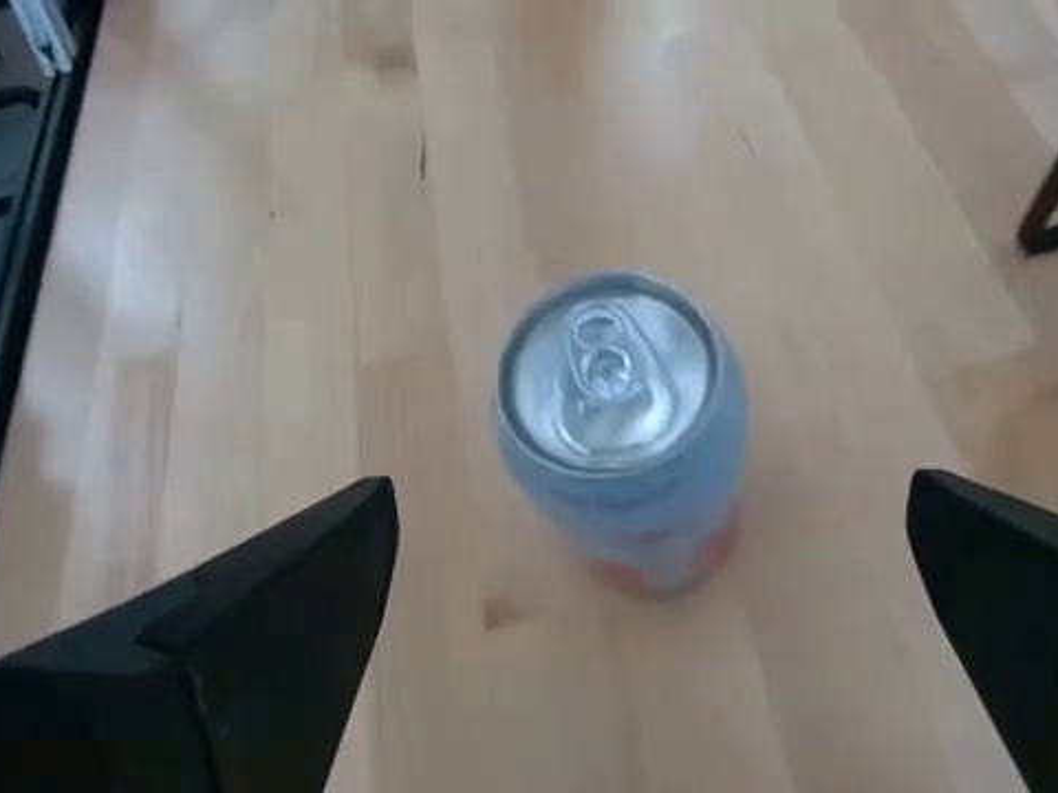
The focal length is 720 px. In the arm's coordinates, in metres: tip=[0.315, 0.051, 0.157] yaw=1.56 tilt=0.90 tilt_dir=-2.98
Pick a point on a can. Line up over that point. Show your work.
Can: pixel (616, 430)
Spot straight below the gripper: (716, 681)
Offset right in the image ≈ -0.012 m
Offset up in the image ≈ 0.038 m
Image right, in the arm's axes = (cos(yaw), sin(yaw)) = (cos(1.56), sin(1.56)) = (0.011, 1.000)
Image up, in the arm's axes = (-sin(yaw), cos(yaw)) = (-1.000, 0.011)
Move = offset right × image right + offset up × image up = -0.012 × (0.011, 1.000) + 0.038 × (-1.000, 0.011) = (-0.038, -0.012) m
Target = tip + move = (0.315, 0.051) + (-0.038, -0.012) = (0.277, 0.039) m
Length of the move = √((-0.038)² + (-0.012)²) = 0.040 m
Lined up before moving (within 0.02 m)? 0.040 ≥ 0.02, so no
